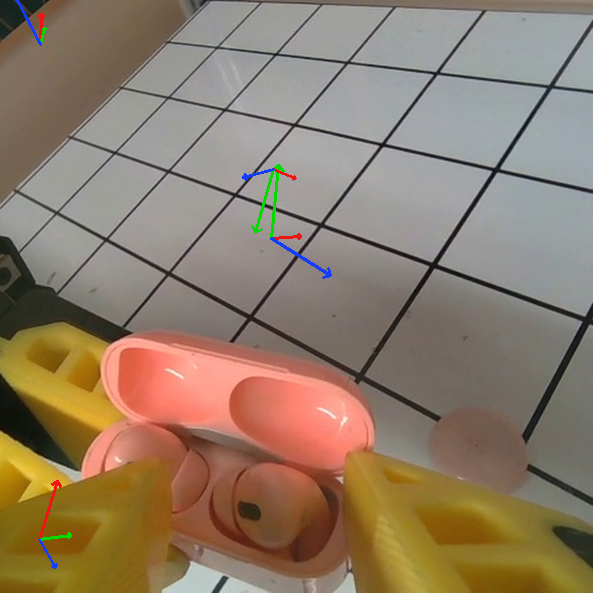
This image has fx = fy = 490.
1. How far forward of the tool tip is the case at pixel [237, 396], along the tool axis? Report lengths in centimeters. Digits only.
1.3
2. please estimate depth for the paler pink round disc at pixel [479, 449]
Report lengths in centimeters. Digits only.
27.7
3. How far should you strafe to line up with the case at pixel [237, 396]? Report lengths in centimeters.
left: 0.3
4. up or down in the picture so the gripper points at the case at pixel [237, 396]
up
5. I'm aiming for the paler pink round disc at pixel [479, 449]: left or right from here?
right
